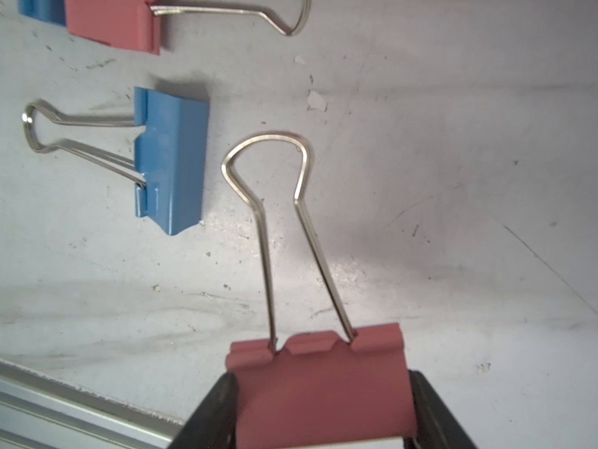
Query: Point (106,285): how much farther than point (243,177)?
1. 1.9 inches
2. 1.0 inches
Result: 2
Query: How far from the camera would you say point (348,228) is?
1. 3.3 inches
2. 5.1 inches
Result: 2
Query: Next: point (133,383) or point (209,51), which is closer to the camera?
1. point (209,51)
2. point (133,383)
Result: 1
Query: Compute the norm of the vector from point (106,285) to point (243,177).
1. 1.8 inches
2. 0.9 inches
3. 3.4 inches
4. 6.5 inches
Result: 3
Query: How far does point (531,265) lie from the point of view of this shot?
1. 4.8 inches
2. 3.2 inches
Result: 1
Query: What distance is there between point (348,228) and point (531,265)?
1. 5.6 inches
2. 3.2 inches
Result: 2
